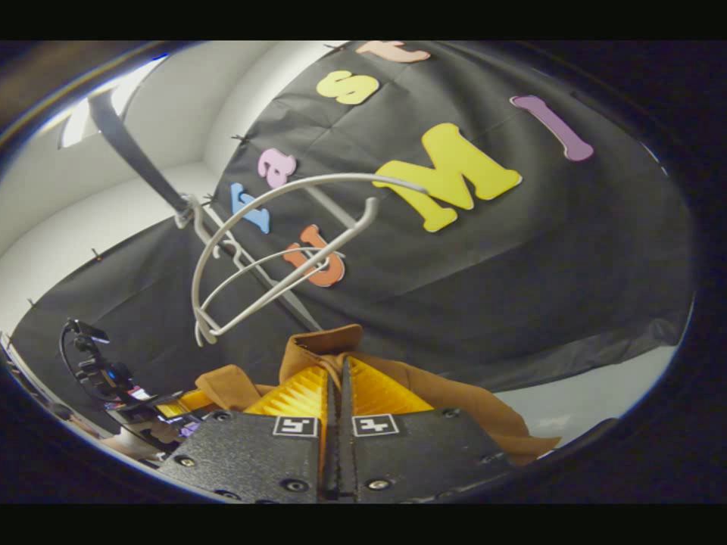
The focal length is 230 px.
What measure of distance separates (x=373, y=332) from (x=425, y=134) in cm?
84.8

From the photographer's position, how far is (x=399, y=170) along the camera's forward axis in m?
0.600

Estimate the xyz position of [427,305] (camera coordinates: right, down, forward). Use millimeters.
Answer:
(242, 135, 829)

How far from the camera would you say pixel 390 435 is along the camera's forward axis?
5.8 cm

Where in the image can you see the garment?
[447, 390]

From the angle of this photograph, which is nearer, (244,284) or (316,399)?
(316,399)

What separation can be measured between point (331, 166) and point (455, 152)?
415 millimetres

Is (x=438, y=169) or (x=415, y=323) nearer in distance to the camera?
(x=438, y=169)

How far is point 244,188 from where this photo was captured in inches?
33.76

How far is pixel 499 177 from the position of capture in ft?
1.466

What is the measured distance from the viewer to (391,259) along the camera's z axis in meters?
0.820

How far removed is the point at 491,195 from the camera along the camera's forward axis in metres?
0.505

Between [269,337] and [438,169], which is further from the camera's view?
[269,337]

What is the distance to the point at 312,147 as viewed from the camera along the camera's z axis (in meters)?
0.665

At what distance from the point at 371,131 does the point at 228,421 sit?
727mm

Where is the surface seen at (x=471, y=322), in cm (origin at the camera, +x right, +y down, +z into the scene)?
(42.2, 20.6, 78.7)

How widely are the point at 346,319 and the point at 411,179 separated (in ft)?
2.217

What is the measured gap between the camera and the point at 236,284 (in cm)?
95.5
